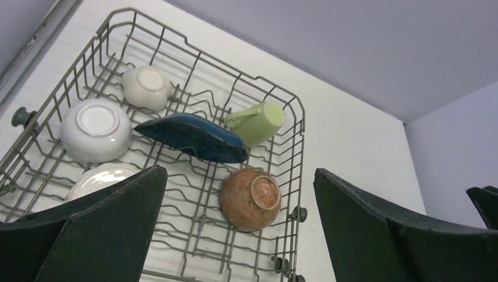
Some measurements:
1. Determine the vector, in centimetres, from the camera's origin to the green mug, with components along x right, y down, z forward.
1.9, -4.3, 51.9
